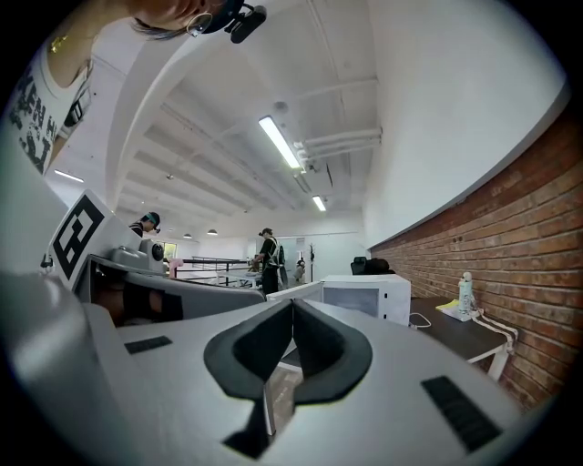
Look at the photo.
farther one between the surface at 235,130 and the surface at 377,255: the surface at 377,255
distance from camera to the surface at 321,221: 17.6 feet
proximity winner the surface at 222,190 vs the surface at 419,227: the surface at 419,227
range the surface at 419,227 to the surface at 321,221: 13.8 feet
